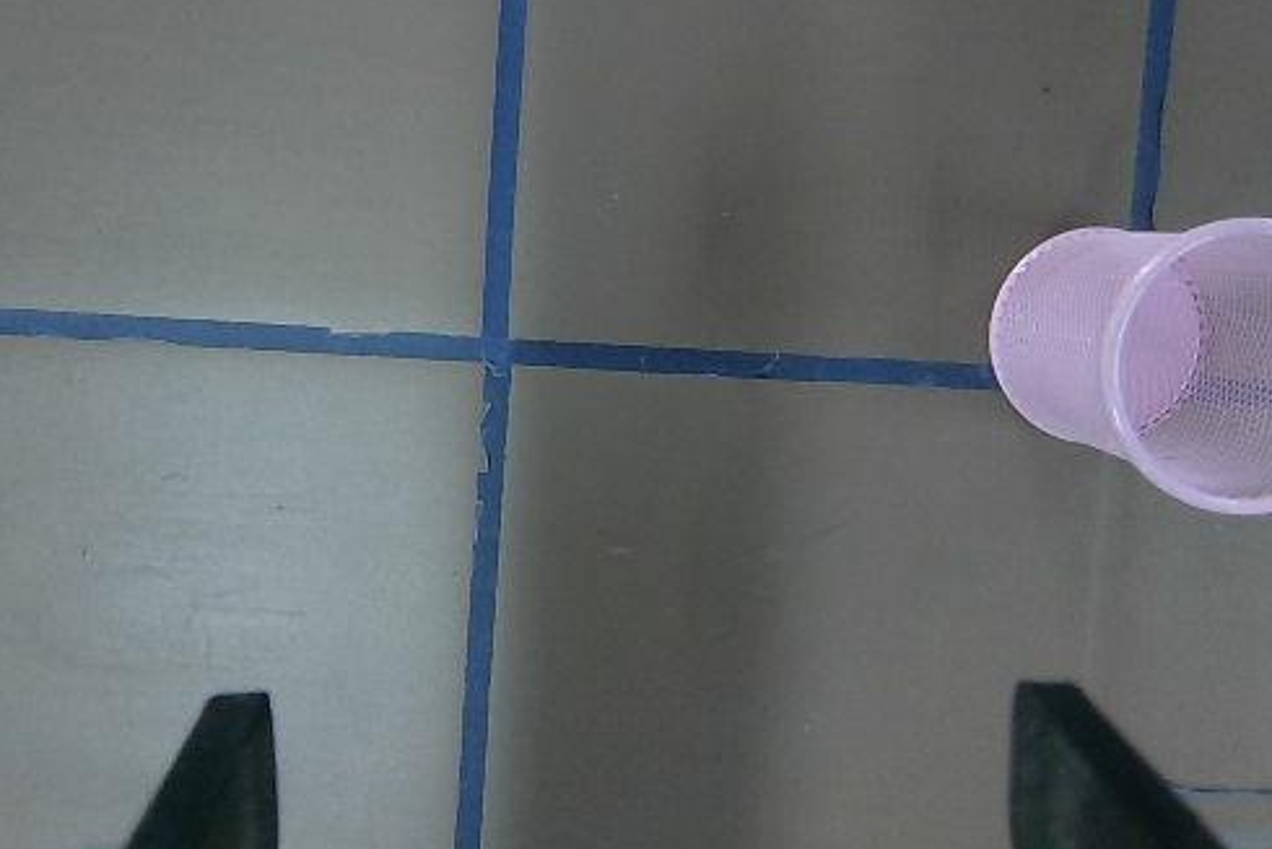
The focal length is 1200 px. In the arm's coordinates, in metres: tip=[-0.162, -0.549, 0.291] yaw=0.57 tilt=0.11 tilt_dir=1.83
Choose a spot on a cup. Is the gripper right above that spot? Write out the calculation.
Cup: at (1185, 367)
Where the gripper would land: (556, 421)
Offset right in the image ≈ 0.241 m
Offset up in the image ≈ 0.017 m
Image right, in the arm's axes = (cos(yaw), sin(yaw)) = (cos(0.57), sin(0.57)) = (0.842, 0.540)
Image up, in the arm's axes = (-sin(yaw), cos(yaw)) = (-0.540, 0.842)
Move = offset right * image right + offset up * image up = 0.241 * (0.842, 0.540) + 0.017 * (-0.540, 0.842) = (0.194, 0.144) m
Goal = tip + move = (-0.162, -0.549) + (0.194, 0.144) = (0.032, -0.405) m
Length of the move = sqrt(0.194^2 + 0.144^2) = 0.242 m
Lined up (within 0.02 m)? 0.242 >= 0.02, so no
